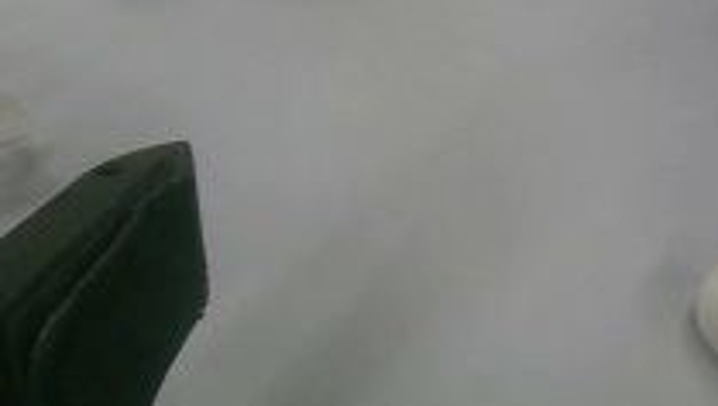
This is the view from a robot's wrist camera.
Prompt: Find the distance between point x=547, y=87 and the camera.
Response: ~20.8 cm

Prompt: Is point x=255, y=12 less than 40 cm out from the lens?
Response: yes

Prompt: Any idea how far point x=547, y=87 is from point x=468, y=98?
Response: ~2.5 cm

